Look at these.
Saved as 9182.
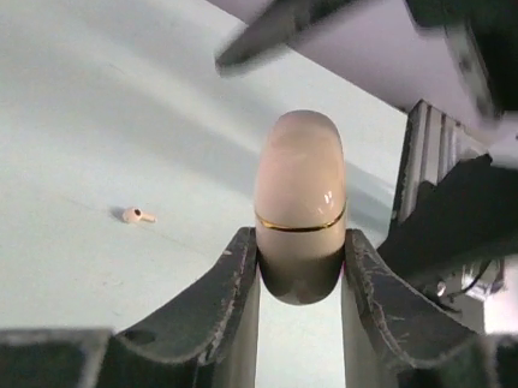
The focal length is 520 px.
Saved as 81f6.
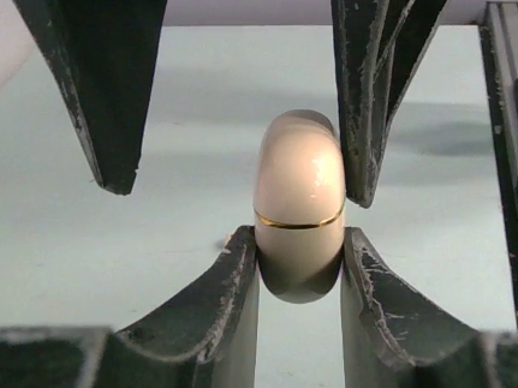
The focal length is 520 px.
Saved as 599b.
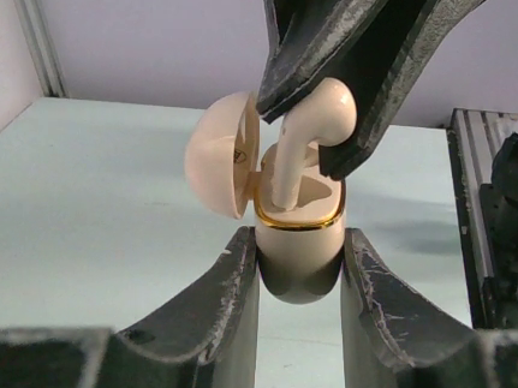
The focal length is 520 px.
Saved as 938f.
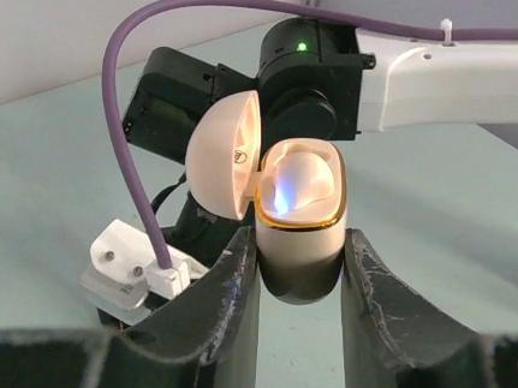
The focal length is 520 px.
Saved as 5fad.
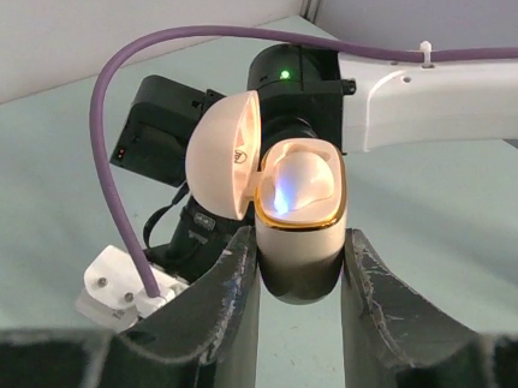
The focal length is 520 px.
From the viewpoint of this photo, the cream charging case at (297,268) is 0.109 m away.
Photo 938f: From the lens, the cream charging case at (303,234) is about 0.120 m away.
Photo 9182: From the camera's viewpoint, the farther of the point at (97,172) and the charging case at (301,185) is the point at (97,172).
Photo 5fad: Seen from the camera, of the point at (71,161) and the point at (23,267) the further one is the point at (71,161).
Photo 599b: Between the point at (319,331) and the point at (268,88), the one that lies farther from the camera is the point at (268,88).
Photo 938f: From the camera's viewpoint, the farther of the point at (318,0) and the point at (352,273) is the point at (318,0).
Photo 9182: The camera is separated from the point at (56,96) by 0.573 m.
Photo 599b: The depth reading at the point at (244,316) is 0.092 m.
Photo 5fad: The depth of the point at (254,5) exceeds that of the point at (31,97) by 0.238 m.
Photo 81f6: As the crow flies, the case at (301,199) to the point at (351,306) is 0.035 m.
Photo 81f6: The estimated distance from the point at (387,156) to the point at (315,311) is 0.520 m.
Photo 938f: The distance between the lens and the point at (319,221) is 0.120 m.
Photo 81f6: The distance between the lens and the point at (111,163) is 0.173 m.
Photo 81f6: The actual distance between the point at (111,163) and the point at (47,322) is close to 0.391 m.
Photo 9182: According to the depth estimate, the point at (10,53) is 0.586 m from the camera.
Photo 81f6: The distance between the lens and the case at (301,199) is 0.120 m.
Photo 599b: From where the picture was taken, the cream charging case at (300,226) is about 0.120 m away.
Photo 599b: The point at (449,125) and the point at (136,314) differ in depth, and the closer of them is the point at (136,314).
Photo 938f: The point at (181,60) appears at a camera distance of 0.353 m.
